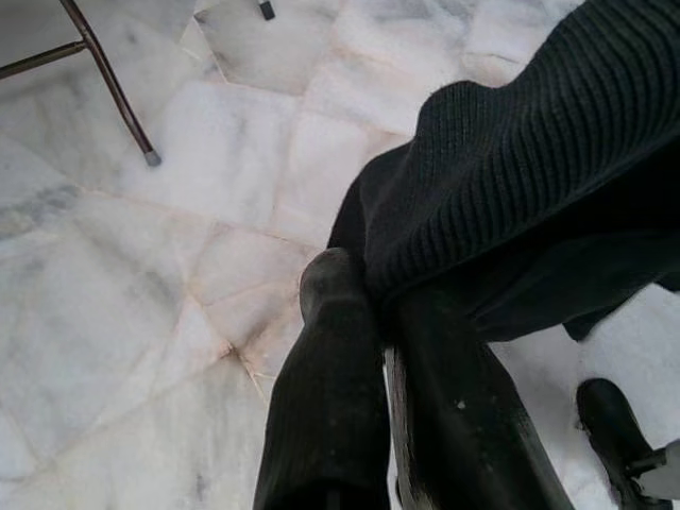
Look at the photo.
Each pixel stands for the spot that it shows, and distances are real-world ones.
How far is the spot at (646, 129) away from the spot at (202, 434)?

Around 29.8 inches, point to point.

Depth-wise, which is further back, the spot at (211, 409) or the spot at (646, 129)?

I'd go with the spot at (211, 409).

which one is more distant the spot at (641, 368) or the spot at (559, 33)

The spot at (641, 368) is the more distant one.

What's the distance to the spot at (95, 207) from the camera position?

About 32.0 inches.

If I'm looking through this camera, how far away is the spot at (107, 249)?

The depth is 31.1 inches.

Depth estimate for the spot at (202, 434), please.

27.3 inches.

need distance the spot at (641, 368) to the spot at (95, 207)

Best guess: 37.9 inches.

